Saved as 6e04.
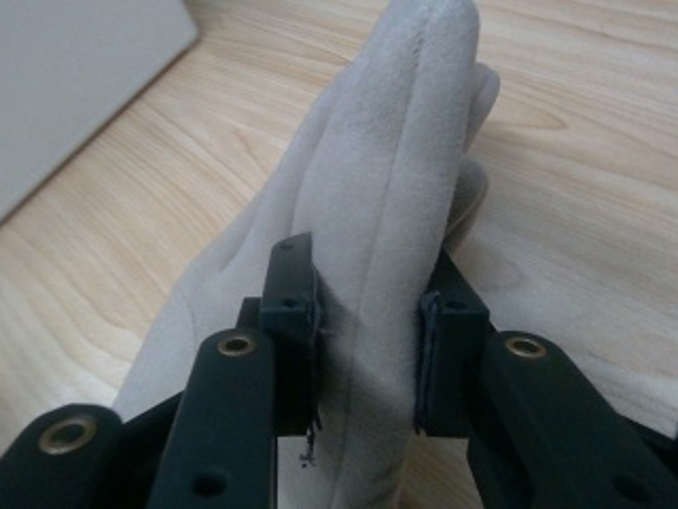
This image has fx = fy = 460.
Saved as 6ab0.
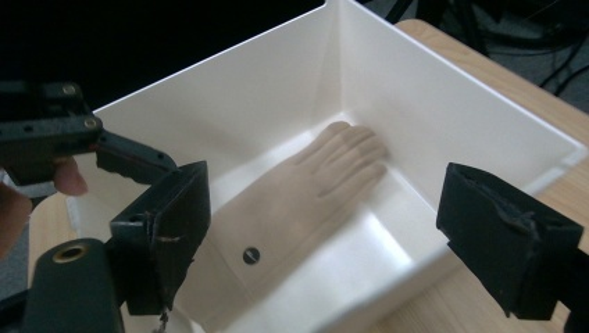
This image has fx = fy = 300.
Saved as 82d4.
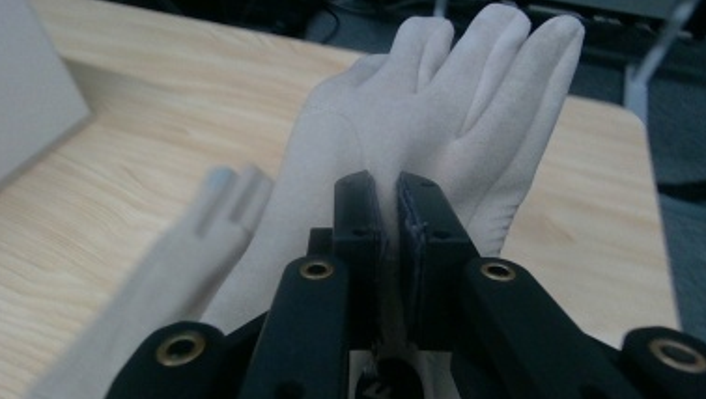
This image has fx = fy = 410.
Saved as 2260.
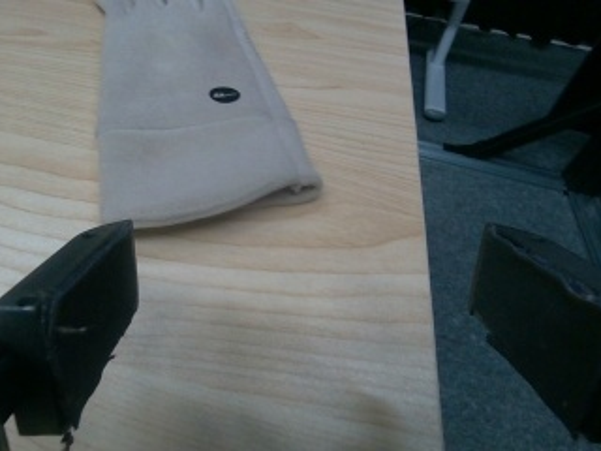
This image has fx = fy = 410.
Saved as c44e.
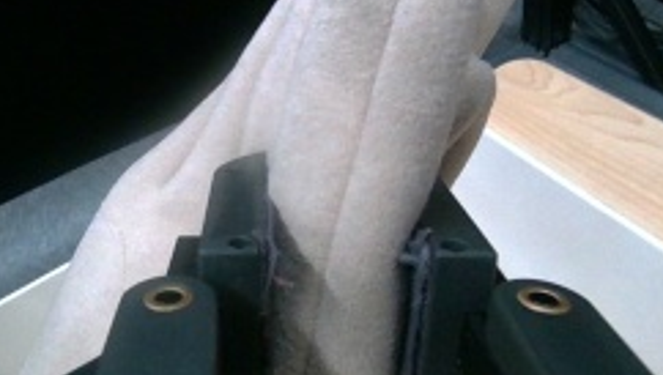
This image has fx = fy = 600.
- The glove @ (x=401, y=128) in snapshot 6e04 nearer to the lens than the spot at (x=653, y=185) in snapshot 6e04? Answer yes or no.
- Yes.
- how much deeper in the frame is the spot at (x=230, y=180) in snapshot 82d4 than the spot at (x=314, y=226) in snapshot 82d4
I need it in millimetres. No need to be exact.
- 200 mm.
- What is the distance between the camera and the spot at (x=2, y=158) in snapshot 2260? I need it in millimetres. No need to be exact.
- 159 mm.
